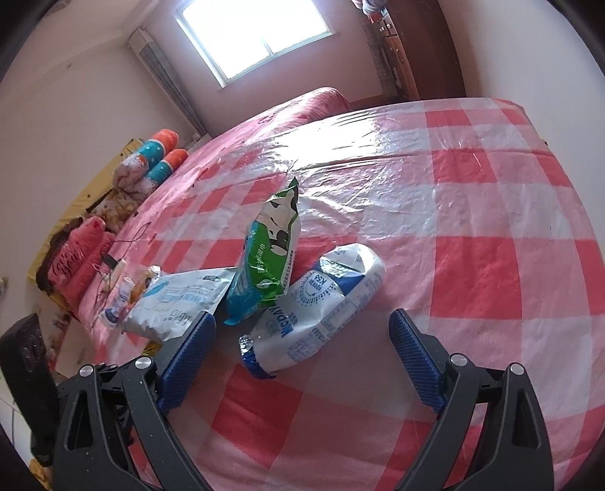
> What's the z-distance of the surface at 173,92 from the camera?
About 2087 millimeters
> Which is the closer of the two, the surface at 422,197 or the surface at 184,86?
The surface at 422,197
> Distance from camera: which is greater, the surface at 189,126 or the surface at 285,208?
The surface at 189,126
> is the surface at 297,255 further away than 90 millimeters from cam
Yep
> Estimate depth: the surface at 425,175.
About 175 millimeters
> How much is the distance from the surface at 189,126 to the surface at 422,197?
About 3321 millimeters
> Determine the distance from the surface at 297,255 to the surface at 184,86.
About 3244 millimeters
